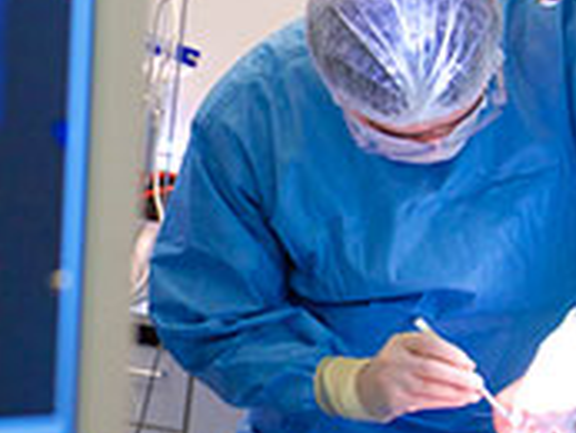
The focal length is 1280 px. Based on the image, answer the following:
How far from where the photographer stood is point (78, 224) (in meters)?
0.65

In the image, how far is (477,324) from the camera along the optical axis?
1.71m

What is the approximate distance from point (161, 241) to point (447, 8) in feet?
1.64

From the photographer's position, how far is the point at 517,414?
5.35ft

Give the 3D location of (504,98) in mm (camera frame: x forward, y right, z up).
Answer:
(1649, 264, 148)

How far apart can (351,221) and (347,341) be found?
17 centimetres

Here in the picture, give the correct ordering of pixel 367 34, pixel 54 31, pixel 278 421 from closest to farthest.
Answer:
pixel 54 31
pixel 367 34
pixel 278 421

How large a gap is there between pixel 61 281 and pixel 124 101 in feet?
0.32

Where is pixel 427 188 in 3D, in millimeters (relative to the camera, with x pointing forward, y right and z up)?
(1667, 173, 37)

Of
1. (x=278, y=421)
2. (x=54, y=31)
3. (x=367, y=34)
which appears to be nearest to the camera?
(x=54, y=31)

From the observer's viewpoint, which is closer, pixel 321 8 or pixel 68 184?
pixel 68 184

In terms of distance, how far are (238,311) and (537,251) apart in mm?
387

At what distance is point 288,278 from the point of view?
1.76 meters

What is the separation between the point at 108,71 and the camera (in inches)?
25.0

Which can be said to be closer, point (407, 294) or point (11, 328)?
point (11, 328)

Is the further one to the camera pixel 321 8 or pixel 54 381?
pixel 321 8

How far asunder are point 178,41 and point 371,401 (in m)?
1.75

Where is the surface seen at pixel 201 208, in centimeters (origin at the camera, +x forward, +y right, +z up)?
(169, -11, 1)

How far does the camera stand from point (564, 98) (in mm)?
1708

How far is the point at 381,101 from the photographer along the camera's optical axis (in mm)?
1529

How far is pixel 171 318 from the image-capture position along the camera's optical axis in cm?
170

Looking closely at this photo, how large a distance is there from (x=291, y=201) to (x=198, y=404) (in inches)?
48.4

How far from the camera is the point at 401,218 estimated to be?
5.44ft
